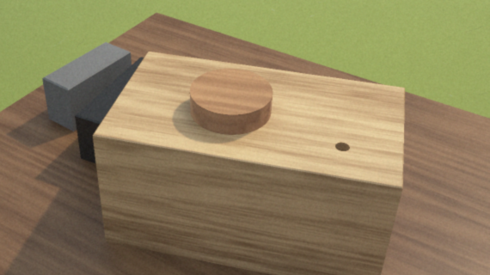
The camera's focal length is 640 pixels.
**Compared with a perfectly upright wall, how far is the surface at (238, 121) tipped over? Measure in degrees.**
0 degrees

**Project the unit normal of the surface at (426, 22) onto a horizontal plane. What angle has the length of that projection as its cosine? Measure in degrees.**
90 degrees

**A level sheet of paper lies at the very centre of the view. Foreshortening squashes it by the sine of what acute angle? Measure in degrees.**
38 degrees

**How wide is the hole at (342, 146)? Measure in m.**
0.006 meters

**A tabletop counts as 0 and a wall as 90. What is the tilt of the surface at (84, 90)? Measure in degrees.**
90 degrees

